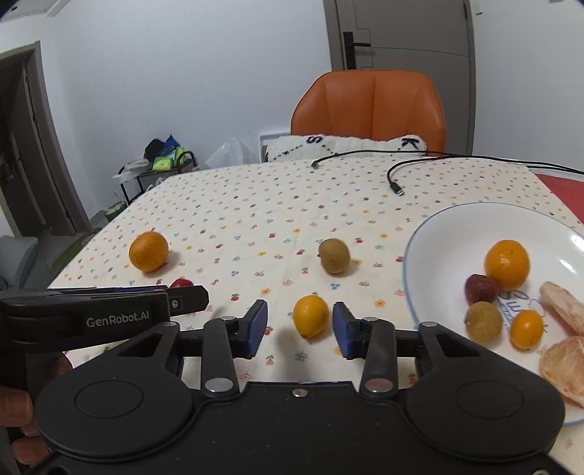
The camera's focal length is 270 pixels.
What width must the gripper clear to close on the brown-green fruit @ <333, 251>?
Answer: 0.9 in
What's the camera's distance to the white plate?
Answer: 7.6 in
The small orange fruit @ <507, 259> or the brown-green fruit @ <333, 251>, which one's closer?
Answer: the small orange fruit
